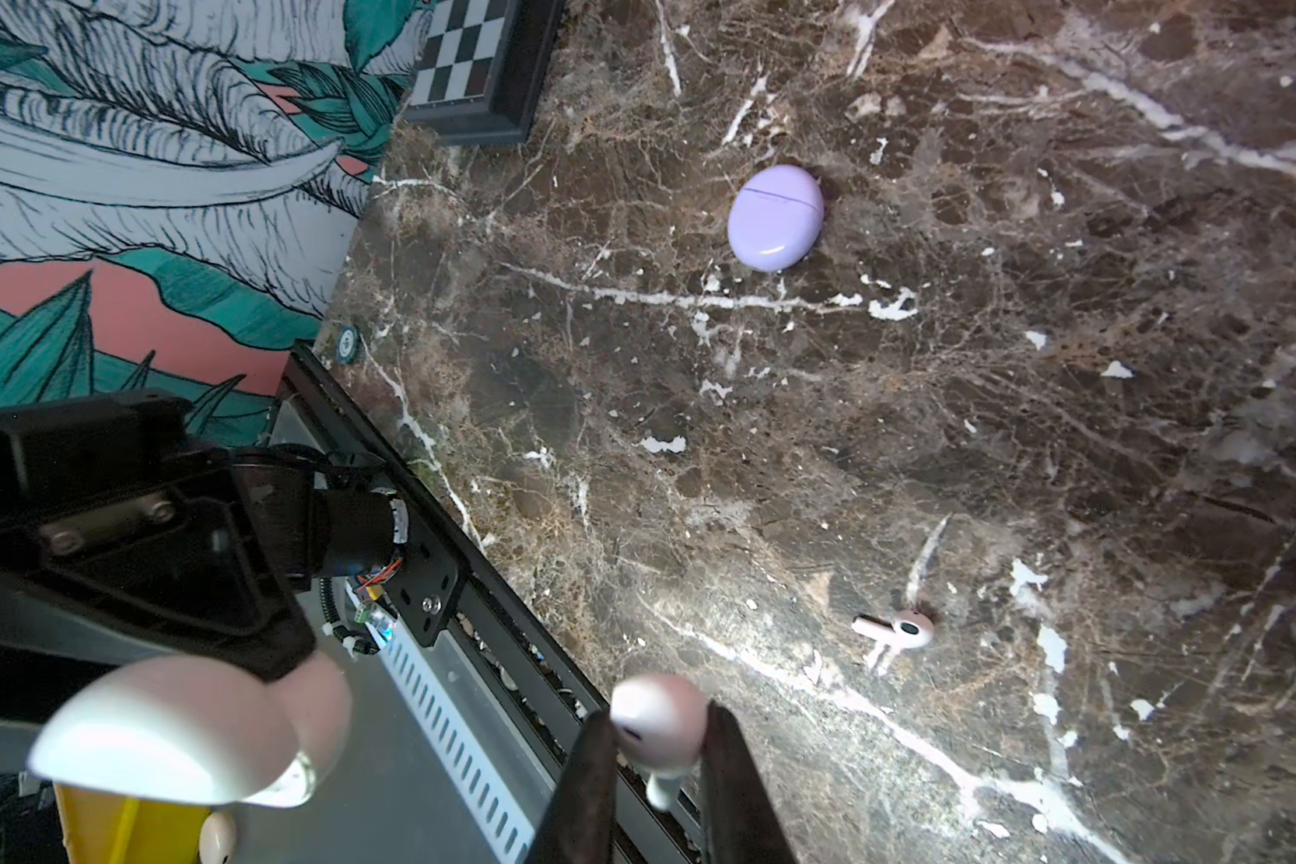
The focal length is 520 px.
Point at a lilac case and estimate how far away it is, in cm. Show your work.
Location: (776, 217)
Edges: (736, 197), (817, 238)
Size in pixels = √((817 - 736)² + (238 - 197)²) = 91 px
Physical size ≈ 4.7 cm
Depth = focal length × physical size / size in pixels = 520 × 4.7 / 91 = 26.9 cm
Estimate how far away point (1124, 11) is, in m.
0.21
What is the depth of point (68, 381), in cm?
49.4
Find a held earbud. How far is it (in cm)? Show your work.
Location: (653, 716)
Edges: (618, 738), (702, 745)
Size in pixels = √((702 - 618)² + (745 - 738)²) = 84 px
Physical size ≈ 1.4 cm
Depth = focal length × physical size / size in pixels = 520 × 1.4 / 84 = 8.7 cm
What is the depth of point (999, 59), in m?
0.23
